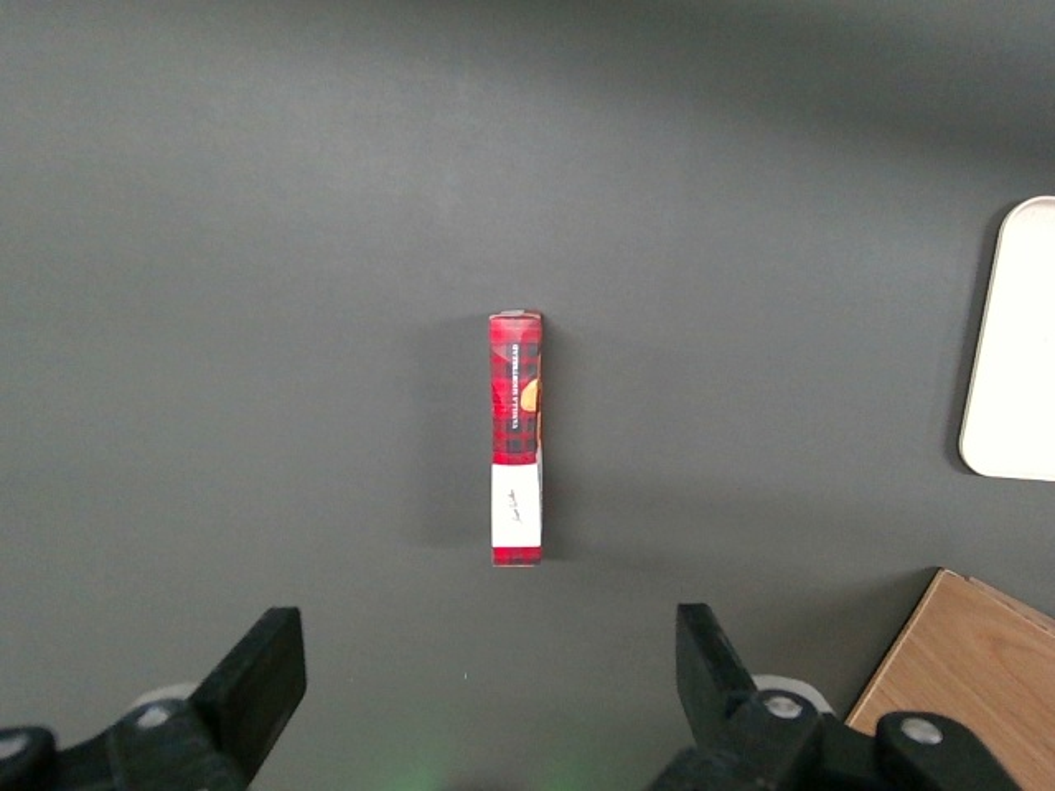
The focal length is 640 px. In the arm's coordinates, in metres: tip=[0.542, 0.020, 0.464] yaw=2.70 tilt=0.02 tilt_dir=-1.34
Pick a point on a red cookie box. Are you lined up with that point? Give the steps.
Red cookie box: at (515, 434)
Spot straight below the gripper: (520, 402)
Gap right in the picture ≈ -0.005 m
Gap up in the picture ≈ -0.026 m
Picture right, in the arm's axes = (cos(yaw), sin(yaw)) = (cos(2.70), sin(2.70)) = (-0.904, 0.427)
Picture up, in the arm's axes = (-sin(yaw), cos(yaw)) = (-0.427, -0.904)
Move = gap right × picture right + gap up × picture up = -0.005 × (-0.904, 0.427) + (-0.026) × (-0.427, -0.904) = (0.016, 0.021) m
New position = tip + move = (0.542, 0.020) + (0.016, 0.021) = (0.558, 0.041) m
Distance to move = √(0.016² + 0.021²) = 0.026 m
Lined up (within 0.02 m)? 0.026 ≥ 0.02, so no
